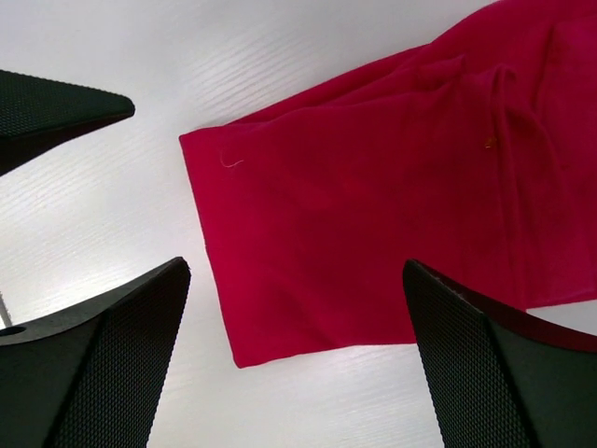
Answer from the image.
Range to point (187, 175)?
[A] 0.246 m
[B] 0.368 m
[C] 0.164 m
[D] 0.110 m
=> [A]
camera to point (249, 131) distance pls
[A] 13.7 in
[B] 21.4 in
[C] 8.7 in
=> [C]
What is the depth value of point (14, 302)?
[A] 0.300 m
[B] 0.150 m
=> [A]
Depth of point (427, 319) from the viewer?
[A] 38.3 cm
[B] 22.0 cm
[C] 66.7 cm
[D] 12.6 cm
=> [D]
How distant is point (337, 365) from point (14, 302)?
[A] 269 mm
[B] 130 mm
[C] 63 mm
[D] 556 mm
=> [A]
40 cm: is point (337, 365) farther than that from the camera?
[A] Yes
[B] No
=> [B]
